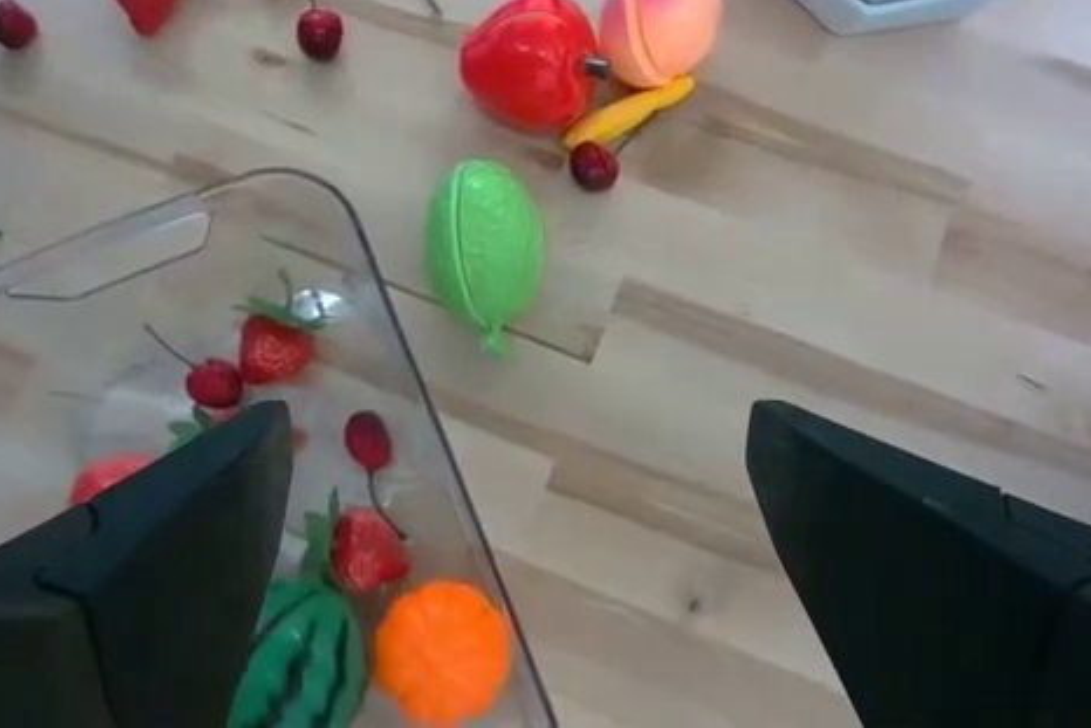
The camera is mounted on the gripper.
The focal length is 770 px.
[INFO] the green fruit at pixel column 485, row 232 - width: 47 millimeters
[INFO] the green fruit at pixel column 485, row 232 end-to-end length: 78 millimeters
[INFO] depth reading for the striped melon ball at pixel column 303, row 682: 259 millimeters
